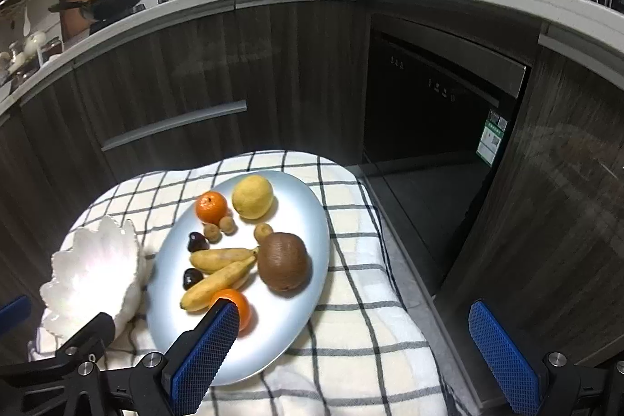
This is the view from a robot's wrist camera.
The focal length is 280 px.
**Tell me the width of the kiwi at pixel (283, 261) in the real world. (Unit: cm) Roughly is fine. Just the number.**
6

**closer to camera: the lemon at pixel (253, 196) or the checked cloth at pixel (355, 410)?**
checked cloth

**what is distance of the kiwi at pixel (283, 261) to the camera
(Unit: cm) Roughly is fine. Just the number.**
27

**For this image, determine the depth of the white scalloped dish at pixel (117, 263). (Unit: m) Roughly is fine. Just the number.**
0.29

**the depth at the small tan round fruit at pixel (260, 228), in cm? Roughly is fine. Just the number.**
33

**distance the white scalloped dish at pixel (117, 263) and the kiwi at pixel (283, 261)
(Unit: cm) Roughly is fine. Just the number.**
28

